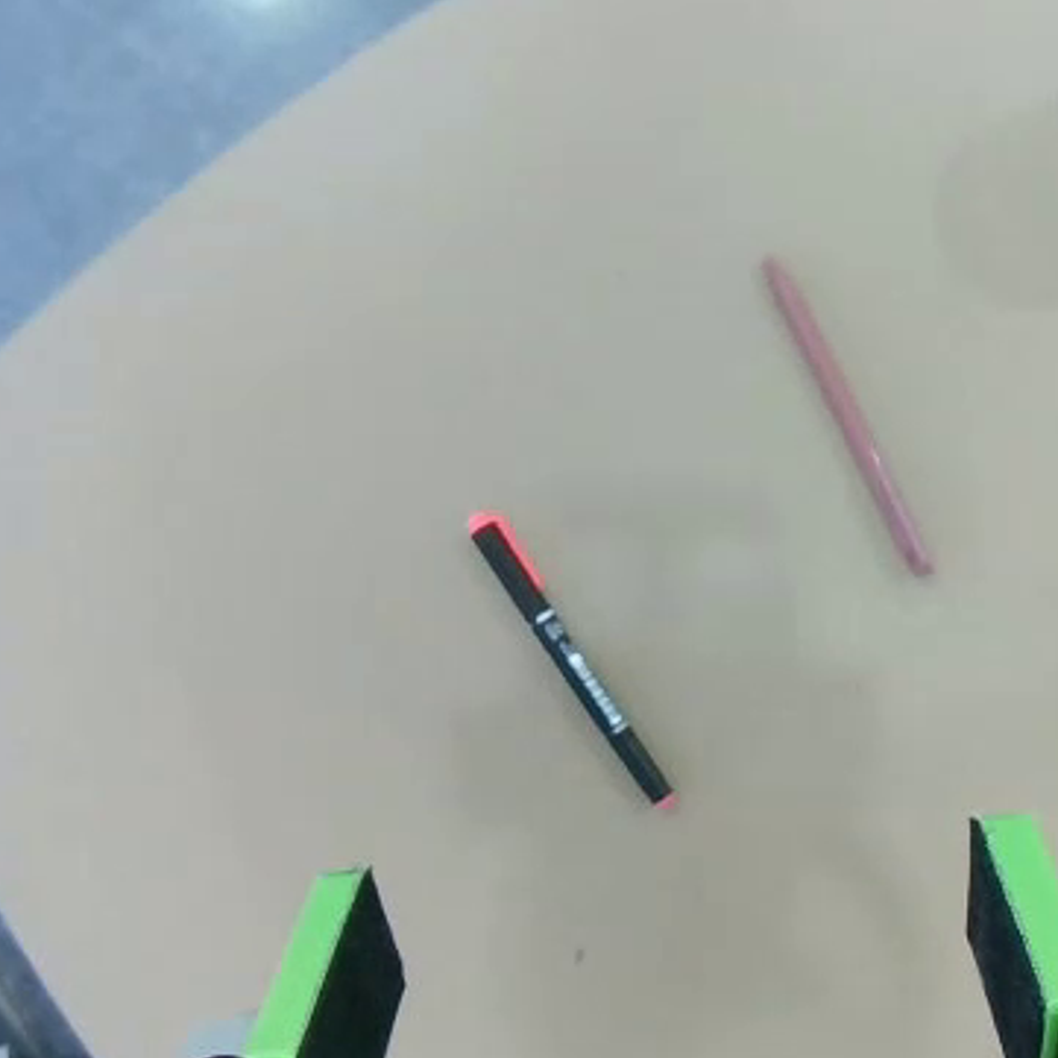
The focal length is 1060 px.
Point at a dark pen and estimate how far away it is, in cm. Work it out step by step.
Pixel: (572, 660)
Endpoints: (479, 516), (665, 801)
Apparent span = √((665 − 479)² + (801 − 516)²) = 340 px
Physical span ≈ 13.3 cm
Distance = focal length × physical span ÷ apparent span = 1060 × 13.3 ÷ 340 = 41.5 cm
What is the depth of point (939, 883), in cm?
40.8
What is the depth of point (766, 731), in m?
0.415
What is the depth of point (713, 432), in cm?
42.1
